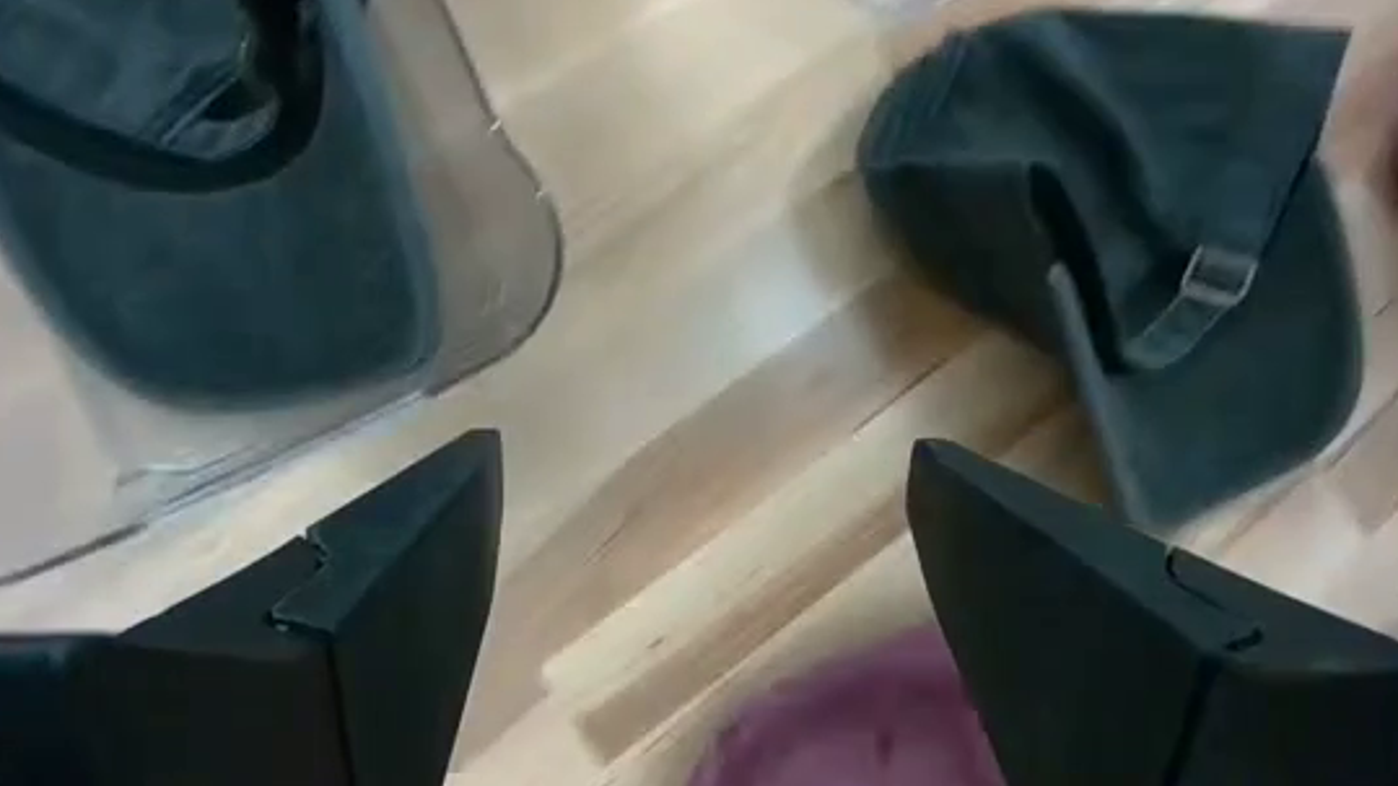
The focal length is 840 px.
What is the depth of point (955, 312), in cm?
33.3
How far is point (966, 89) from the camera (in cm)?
31.1
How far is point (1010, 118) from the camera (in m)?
0.309
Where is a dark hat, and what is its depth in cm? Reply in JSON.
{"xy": [1098, 185], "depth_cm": 30.1}
